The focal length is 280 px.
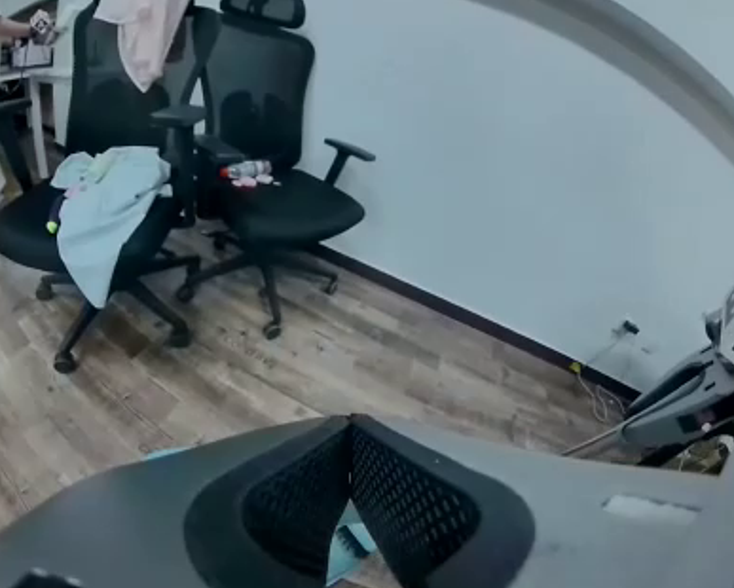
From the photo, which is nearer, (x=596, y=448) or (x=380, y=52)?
(x=380, y=52)

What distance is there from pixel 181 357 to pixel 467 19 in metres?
1.577

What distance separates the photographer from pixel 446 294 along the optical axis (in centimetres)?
142.3

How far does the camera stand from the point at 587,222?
1034 mm

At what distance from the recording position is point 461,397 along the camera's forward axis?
109.6 cm

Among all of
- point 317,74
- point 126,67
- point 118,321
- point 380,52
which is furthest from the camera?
point 317,74

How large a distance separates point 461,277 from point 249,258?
96.9 centimetres

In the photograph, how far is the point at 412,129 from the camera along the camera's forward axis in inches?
41.68

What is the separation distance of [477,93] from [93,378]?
1.644m

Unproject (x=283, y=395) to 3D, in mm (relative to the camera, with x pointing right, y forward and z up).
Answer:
(-263, 877, -328)

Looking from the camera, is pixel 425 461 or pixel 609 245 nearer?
pixel 425 461

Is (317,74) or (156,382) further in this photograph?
(317,74)

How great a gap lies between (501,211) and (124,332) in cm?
152.7

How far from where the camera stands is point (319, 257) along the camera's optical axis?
152.0cm

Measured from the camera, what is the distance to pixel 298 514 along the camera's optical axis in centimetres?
7.8

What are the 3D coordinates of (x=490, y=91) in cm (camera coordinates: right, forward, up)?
(47.8, 89.5, 75.4)

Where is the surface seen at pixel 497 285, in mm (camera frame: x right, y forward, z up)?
(624, 1312, 35)

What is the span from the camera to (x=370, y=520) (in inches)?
3.75

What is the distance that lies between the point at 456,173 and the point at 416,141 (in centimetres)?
21.2

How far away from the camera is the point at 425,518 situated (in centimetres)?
7.2

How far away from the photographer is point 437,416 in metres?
0.993

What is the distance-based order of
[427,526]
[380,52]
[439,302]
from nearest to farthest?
[427,526] < [380,52] < [439,302]

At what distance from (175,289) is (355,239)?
2.804ft
